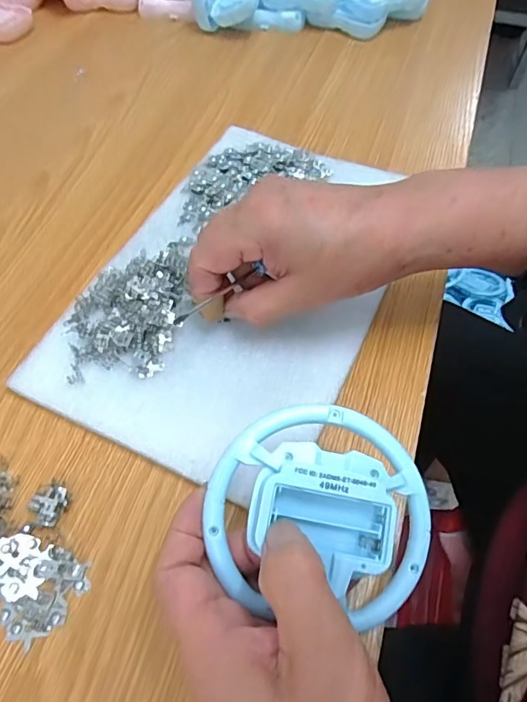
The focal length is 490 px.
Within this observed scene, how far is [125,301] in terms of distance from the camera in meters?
0.325

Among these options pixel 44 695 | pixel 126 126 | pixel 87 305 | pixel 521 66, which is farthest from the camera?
pixel 521 66

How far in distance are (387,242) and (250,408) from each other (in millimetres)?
118

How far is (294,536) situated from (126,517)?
0.372ft

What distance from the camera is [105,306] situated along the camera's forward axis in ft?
1.073

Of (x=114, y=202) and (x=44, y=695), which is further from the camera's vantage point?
(x=114, y=202)

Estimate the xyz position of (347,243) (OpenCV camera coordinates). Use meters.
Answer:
(0.044, -0.056, 0.265)

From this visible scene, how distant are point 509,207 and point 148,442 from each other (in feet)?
0.764

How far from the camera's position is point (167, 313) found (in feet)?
1.055

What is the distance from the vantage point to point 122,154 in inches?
18.08

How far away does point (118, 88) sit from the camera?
0.514 m

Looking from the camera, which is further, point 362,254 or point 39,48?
point 39,48

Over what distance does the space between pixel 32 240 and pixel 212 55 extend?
32.0cm

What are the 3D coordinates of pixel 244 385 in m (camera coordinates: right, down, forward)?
(-0.012, 0.021, 0.295)

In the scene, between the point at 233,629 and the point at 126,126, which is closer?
the point at 233,629

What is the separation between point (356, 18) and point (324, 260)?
0.445 m

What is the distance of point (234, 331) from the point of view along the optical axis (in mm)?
314

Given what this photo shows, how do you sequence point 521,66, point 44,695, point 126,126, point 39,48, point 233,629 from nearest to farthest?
point 233,629
point 44,695
point 126,126
point 39,48
point 521,66

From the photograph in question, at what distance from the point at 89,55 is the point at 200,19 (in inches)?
5.31

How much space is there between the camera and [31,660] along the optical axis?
0.222 m

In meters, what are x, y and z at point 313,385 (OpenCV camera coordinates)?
(0.031, 0.022, 0.302)

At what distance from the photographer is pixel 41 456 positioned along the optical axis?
0.925 ft

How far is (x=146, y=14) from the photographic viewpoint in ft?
1.984
